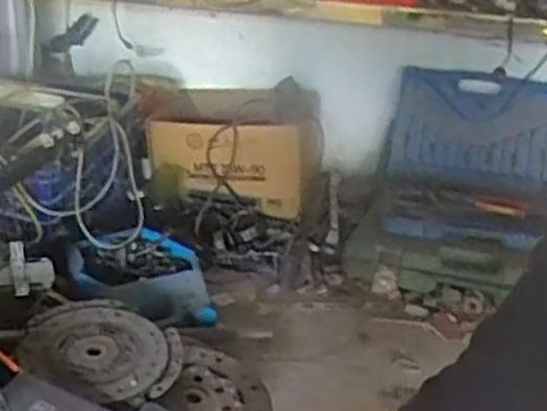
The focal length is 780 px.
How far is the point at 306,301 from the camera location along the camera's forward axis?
4.989 ft

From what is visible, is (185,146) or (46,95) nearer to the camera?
(46,95)

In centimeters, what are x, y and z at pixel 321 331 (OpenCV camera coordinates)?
(8.7, 22.8, 142.8)

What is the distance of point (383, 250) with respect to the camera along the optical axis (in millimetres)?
1577

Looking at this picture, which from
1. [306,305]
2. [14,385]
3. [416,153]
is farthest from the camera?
[416,153]

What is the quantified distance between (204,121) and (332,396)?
804 millimetres

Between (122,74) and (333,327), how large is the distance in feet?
2.509

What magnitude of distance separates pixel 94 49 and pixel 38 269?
78.8cm

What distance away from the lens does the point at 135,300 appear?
1305mm

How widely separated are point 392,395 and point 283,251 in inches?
18.66

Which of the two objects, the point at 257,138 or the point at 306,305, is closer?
the point at 306,305

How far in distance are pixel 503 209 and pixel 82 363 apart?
38.46 inches

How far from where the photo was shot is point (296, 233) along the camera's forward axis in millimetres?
1736

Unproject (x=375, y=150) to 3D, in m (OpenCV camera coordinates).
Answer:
(0.263, -0.141, 2.032)

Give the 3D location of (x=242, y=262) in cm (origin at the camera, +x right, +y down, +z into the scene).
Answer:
(-6.5, 11.7, 161.2)

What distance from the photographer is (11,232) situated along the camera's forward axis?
144.8cm

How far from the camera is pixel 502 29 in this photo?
1.553 m

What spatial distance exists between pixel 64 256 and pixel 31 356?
0.348 meters

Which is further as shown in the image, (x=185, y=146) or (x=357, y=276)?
(x=185, y=146)

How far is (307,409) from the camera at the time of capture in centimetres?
122.4

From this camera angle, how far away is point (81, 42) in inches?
77.75

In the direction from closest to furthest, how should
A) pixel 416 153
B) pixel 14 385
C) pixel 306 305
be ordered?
1. pixel 14 385
2. pixel 306 305
3. pixel 416 153

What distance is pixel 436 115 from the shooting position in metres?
1.835
